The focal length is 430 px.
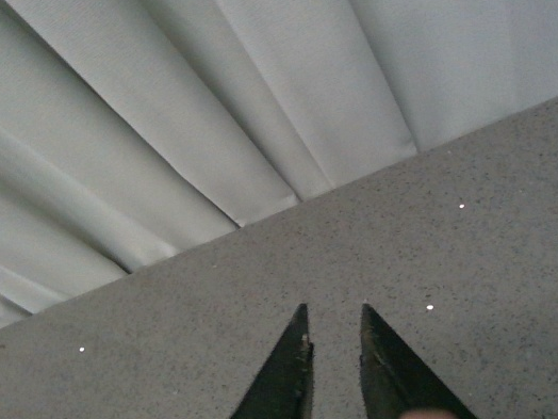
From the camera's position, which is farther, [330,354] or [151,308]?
[151,308]

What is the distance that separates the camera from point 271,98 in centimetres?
39.5

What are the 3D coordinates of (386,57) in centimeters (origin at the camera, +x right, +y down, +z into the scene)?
(9.7, -13.8, 38.5)

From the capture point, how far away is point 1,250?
51.9cm

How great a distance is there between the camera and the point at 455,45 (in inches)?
14.27

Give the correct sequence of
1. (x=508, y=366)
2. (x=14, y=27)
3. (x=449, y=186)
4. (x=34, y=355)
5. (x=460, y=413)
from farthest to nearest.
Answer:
(x=34, y=355)
(x=449, y=186)
(x=14, y=27)
(x=508, y=366)
(x=460, y=413)

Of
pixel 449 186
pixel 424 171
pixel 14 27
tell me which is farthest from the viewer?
pixel 424 171

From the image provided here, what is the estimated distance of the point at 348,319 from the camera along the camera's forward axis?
0.366 meters

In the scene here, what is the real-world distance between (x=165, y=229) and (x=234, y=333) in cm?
15.9

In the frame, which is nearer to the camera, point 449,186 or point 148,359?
point 449,186

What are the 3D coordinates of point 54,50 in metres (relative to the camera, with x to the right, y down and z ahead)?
(-0.184, -0.131, 0.354)

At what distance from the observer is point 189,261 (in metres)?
0.521

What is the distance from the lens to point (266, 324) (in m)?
0.408

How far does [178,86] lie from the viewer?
1.191ft

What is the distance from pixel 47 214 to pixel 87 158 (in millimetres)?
147

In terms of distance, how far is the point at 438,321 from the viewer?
0.325 metres

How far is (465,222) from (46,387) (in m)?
0.519

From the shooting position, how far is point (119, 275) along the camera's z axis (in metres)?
0.584

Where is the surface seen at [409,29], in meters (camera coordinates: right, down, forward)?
(0.112, -0.154, 0.362)

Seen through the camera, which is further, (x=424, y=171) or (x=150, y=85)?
(x=424, y=171)

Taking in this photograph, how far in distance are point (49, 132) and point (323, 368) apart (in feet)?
1.059

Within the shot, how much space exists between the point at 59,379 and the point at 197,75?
405 millimetres

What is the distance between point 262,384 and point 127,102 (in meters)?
0.334
